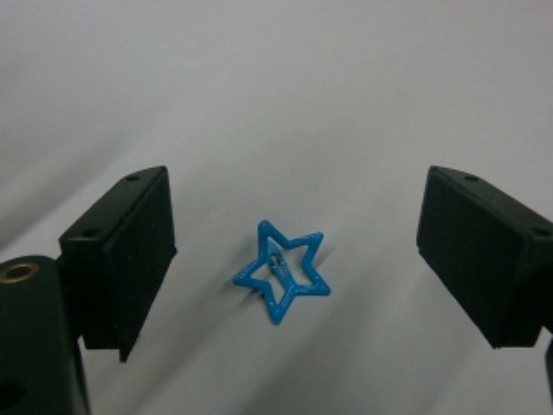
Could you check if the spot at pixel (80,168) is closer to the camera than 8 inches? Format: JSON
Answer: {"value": true}
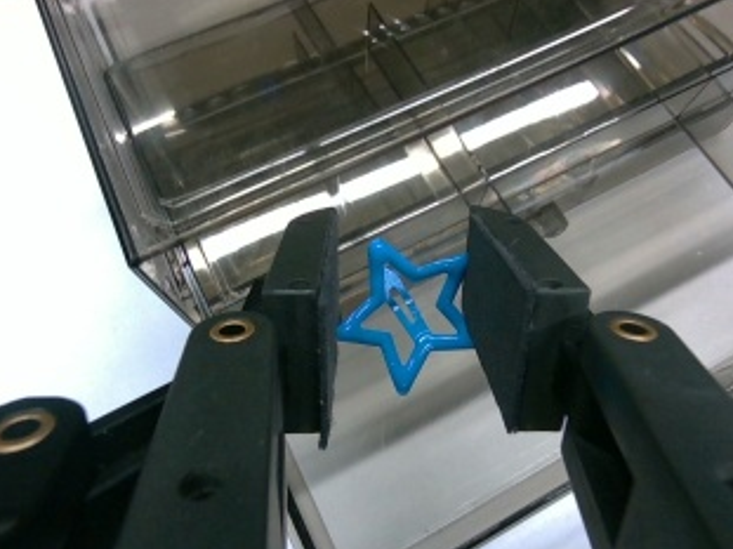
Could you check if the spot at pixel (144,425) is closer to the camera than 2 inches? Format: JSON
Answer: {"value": false}
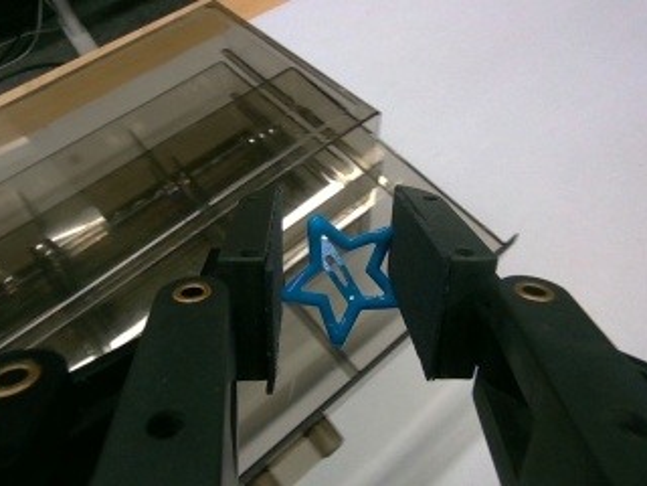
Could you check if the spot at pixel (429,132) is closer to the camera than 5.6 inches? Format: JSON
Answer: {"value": false}
